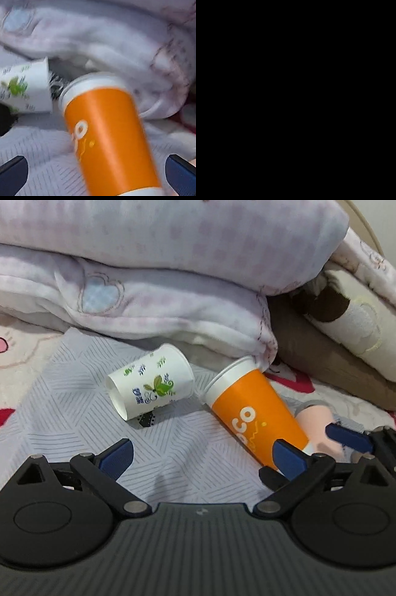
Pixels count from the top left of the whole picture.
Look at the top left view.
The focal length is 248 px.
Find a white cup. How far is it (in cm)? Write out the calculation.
Location: (19, 89)
Edges: (15, 65), (17, 113)
Size in pixels = sqrt((17 - 15)^2 + (113 - 65)^2) = 48 px
Physical size ≈ 5.6 cm
Distance = focal length * physical size / size in pixels = 248 * 5.6 / 48 = 28.9 cm
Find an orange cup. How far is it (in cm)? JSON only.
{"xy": [112, 142], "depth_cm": 20.9}
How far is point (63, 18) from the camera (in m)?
0.329
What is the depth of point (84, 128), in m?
0.224
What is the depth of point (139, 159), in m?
0.200
